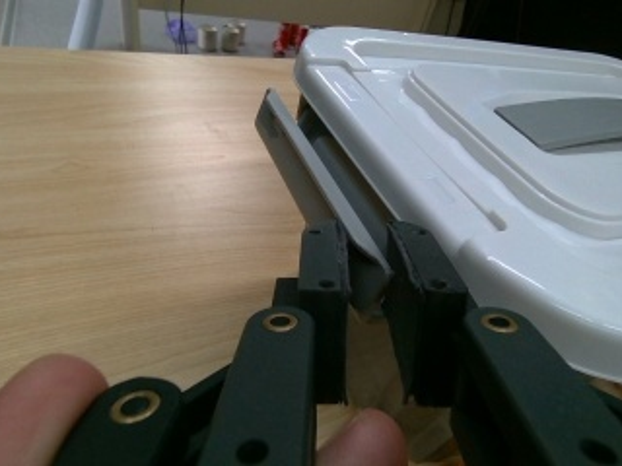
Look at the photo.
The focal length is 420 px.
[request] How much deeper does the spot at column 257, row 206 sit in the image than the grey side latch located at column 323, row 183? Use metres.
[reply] 0.186 m
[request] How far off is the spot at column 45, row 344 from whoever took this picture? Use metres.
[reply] 0.191 m
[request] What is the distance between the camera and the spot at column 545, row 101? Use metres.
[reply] 0.166 m
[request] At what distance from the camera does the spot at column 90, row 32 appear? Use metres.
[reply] 1.467 m
